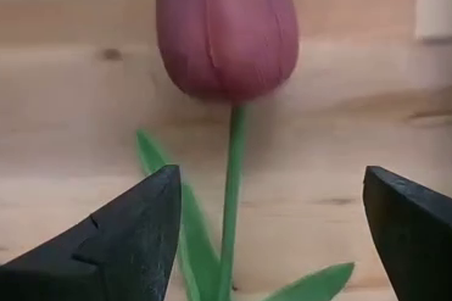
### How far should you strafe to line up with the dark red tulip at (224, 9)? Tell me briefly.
Estimate: 1.4 centimeters left.

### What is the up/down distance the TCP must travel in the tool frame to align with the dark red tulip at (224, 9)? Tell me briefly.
I'd say 4.6 centimeters up.

